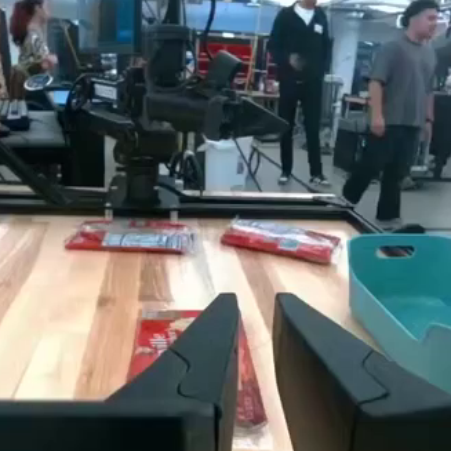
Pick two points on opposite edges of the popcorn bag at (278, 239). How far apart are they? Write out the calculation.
Physical size ≈ 16.3 cm
Opposite edges: (228, 229), (335, 251)
Size in the image = √((335 − 228)² + (251 − 229)²) = 109 px
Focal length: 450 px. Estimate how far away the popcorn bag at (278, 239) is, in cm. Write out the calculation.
Distance from the camera = focal length × physical size / size in the image = 450 × 16.3 / 109 = 67.3 cm
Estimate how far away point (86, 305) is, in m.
0.47
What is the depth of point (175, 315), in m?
0.44
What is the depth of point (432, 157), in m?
4.72
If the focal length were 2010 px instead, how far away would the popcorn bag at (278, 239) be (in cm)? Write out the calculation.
Distance from the camera = focal length × physical size / size in the image = 2010 × 16.3 / 109 = 300.6 cm
